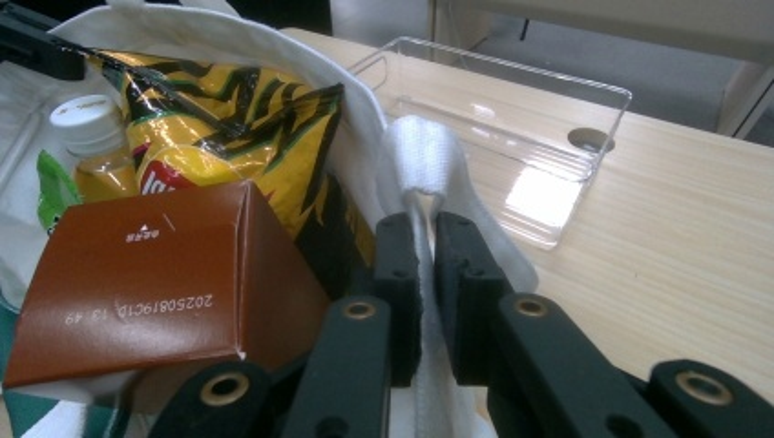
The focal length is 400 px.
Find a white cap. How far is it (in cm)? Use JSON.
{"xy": [84, 119], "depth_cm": 18.7}
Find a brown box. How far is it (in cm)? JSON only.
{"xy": [176, 289], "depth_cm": 10.2}
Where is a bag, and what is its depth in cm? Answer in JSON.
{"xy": [397, 161], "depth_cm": 11.7}
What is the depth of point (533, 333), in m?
0.063
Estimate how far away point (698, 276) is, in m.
0.310
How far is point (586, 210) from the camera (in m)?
0.364
